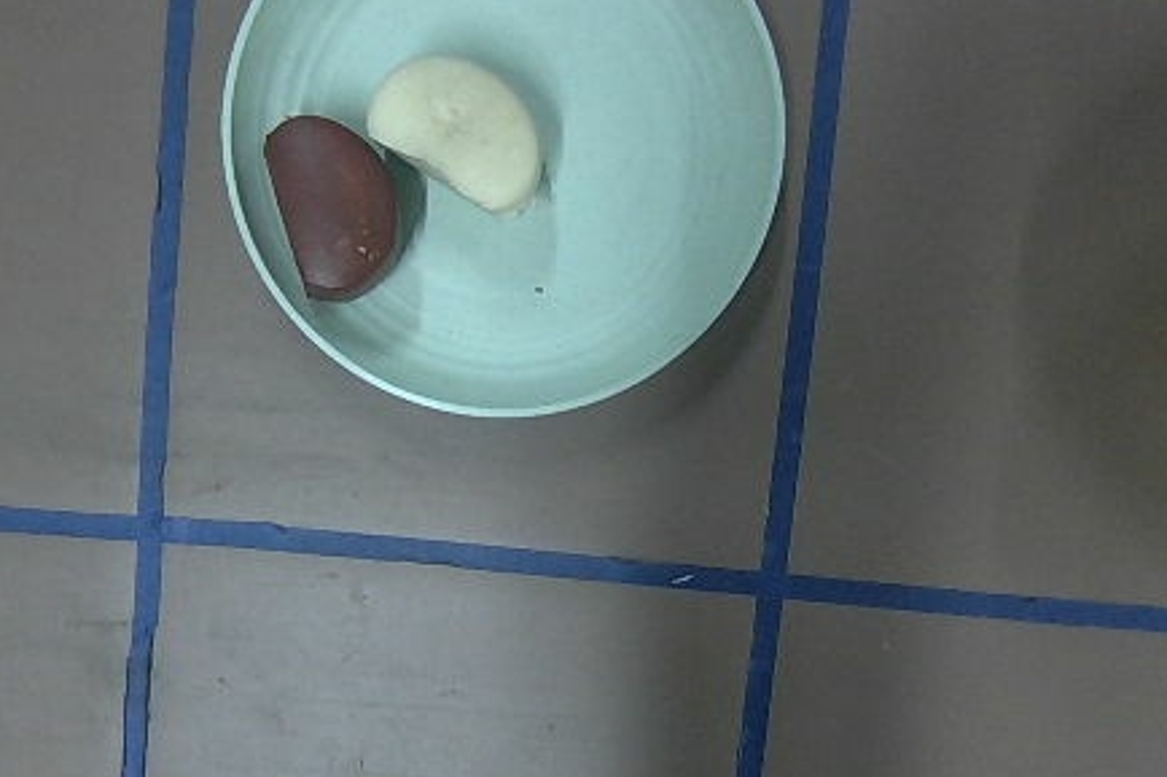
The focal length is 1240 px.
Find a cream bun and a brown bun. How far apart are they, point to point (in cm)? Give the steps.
Cream bun: pixel (458, 130), depth ≈ 42.7 cm
Brown bun: pixel (337, 208), depth ≈ 42.9 cm
Difference across the image ≈ 4.9 cm
Depth difference = 42.9 - 42.7 = 0.2 cm
Straight-line distance = sqrt(difference across the image^2 + depth difference^2) = sqrt(4.9^2 + 0.2^2) = 4.9 cm
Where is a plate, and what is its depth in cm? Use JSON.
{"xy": [644, 162], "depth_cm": 46.5}
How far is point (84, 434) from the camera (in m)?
0.481
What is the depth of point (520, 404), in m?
0.459
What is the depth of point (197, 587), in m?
0.486
